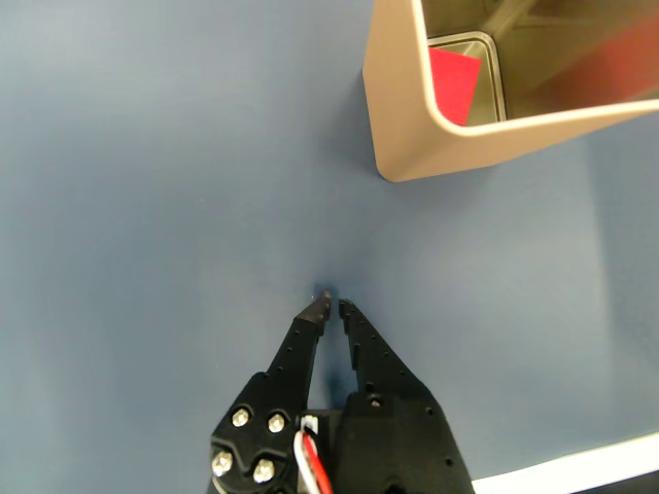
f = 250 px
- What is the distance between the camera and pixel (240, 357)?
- 6.3 inches
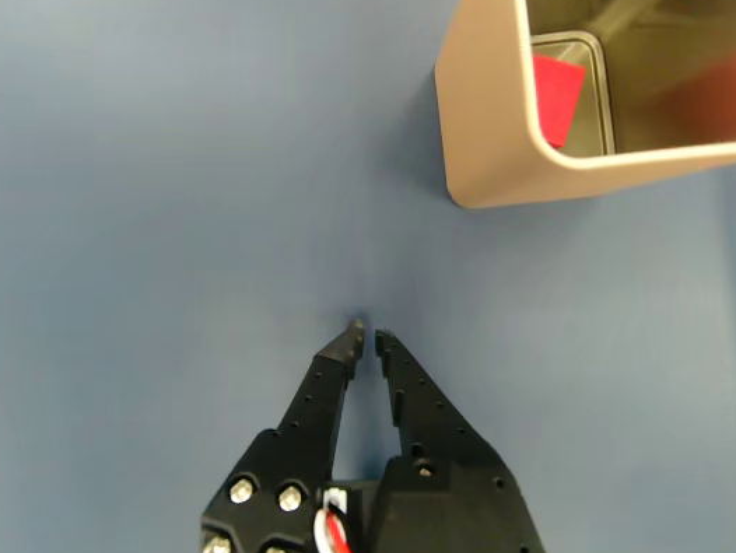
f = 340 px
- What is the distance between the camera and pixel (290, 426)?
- 3.7 inches
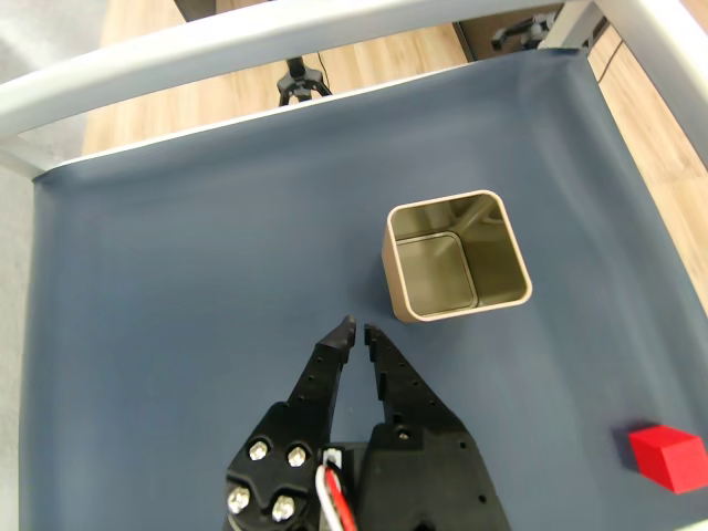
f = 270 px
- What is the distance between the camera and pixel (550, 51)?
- 11.2 inches
